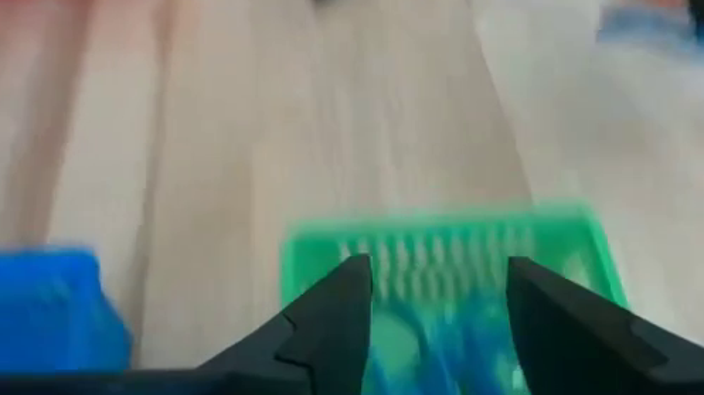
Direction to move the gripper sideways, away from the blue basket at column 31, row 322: right.
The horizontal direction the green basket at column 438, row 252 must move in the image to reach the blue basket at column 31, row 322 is left.
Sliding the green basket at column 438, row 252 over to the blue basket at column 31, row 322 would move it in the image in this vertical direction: down.
